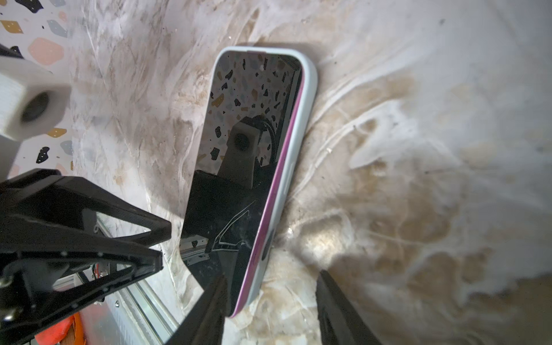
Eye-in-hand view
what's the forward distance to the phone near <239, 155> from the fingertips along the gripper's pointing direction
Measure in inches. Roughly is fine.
Looks like 2in.

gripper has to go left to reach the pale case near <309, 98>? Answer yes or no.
no

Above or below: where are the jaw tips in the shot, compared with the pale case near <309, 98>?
The jaw tips appear below the pale case near <309, 98> in the shot.

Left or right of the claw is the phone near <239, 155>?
Left, that's it.

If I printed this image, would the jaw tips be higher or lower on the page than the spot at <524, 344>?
In the image, the jaw tips appear higher than the spot at <524, 344>.

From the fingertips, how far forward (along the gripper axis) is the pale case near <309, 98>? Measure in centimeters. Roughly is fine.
Around 4cm forward.

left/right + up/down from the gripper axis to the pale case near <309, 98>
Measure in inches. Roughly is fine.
The gripper should go 1in right and 3in up.

